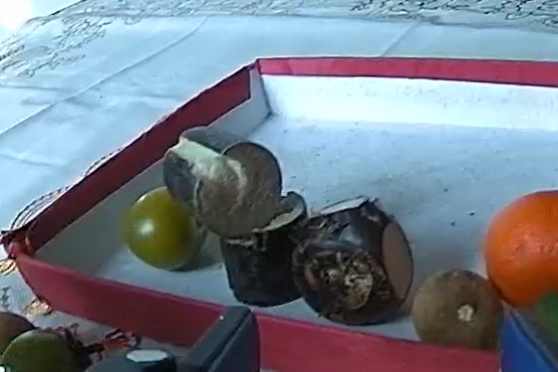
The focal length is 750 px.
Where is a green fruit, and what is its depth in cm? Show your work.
Position in the image: (164, 235)
Edge pixels: (133, 204), (192, 263)
Size in the image = √((192 - 133)² + (263 - 204)²) = 83 px
Real size ≈ 3.4 cm
Distance = focal length × real size / size in the image = 750 × 3.4 / 83 = 30.7 cm
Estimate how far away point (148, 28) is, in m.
0.657
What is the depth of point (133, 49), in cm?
60.5
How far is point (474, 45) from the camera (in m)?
0.482
